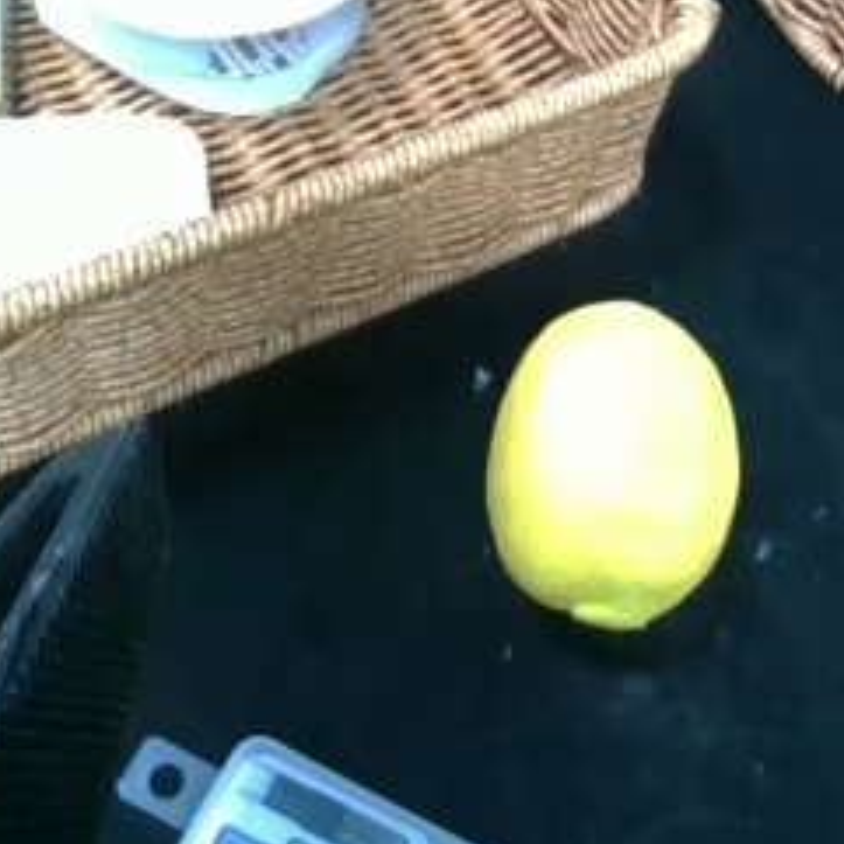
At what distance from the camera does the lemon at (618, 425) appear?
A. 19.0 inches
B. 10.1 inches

B

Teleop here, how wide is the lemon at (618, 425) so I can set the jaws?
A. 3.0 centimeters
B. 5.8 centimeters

B

